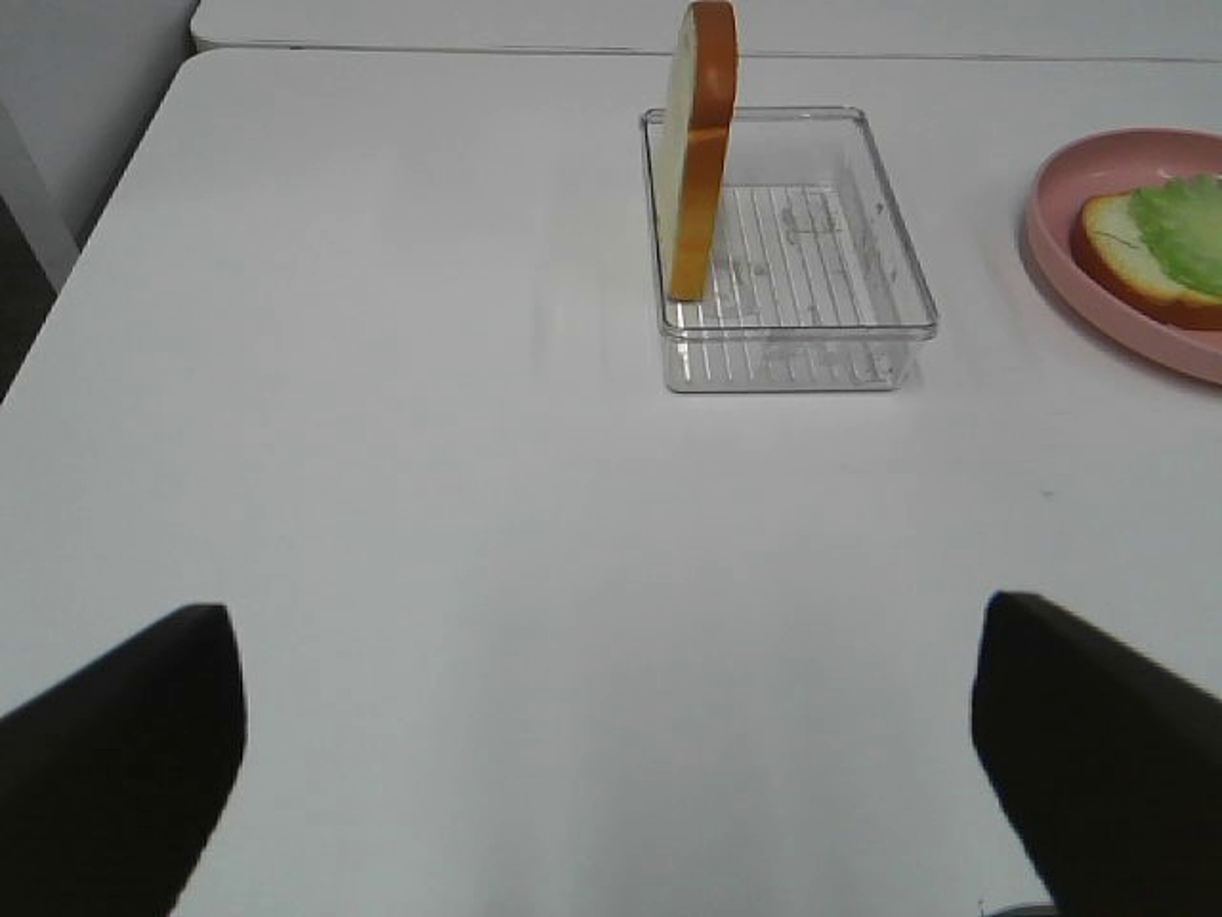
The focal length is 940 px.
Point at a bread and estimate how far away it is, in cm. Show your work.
Location: (1110, 249)
Opposite edges: (1085, 205), (1189, 327)
Size in pixels = √((1189 − 1085)² + (327 − 205)²) = 160 px
True size ≈ 9.0 cm
Distance from the camera = focal length × true size / size in pixels = 940 × 9.0 / 160 = 52.9 cm
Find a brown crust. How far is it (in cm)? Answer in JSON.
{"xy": [1177, 314], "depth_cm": 50.3}
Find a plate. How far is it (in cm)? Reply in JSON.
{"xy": [1117, 161], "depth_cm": 59.0}
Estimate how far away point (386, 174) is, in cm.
59.7
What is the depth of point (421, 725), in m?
0.365
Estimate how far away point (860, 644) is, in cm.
39.0
